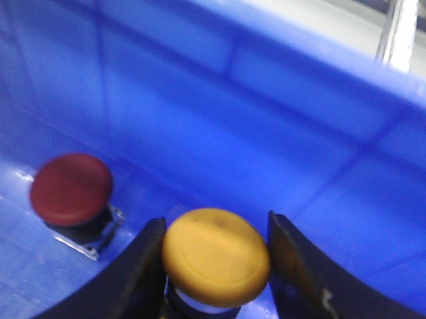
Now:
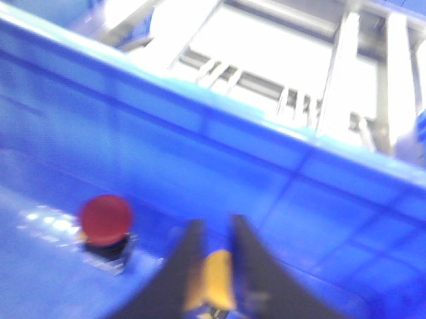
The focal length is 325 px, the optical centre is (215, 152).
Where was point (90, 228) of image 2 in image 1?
[43, 199]
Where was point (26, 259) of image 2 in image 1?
out of view
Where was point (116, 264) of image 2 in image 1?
[92, 247]
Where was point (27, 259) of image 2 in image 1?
out of view
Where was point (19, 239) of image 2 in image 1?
out of view
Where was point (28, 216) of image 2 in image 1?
out of view
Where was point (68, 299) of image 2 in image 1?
[23, 287]
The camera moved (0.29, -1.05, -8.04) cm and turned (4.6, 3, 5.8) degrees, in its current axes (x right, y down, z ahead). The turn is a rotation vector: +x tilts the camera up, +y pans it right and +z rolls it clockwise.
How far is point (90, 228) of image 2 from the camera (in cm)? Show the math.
Same point in image 1: (43, 199)
Lens distortion: small
Corrected for the turn = (43, 199) rotated by (-4.6, -3, -5.8) degrees = (25, 247)
Parallax in x = 25 - 90 = -65 px
Pixels from centre = 25 - 215 = -190 px
Depth = (focal length × move right - pixels from centre × move ahead) / parallax = (325 × 0.29 - (-190) × (-8.04)) / (-65) = (94.25 - 1527.6) / (-65) = -1433.35 / (-65) = 22.1 cm
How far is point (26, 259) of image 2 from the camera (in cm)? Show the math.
Same point in image 1: out of view, so can't triangulate
Depth by eye ≈ 27.1 cm
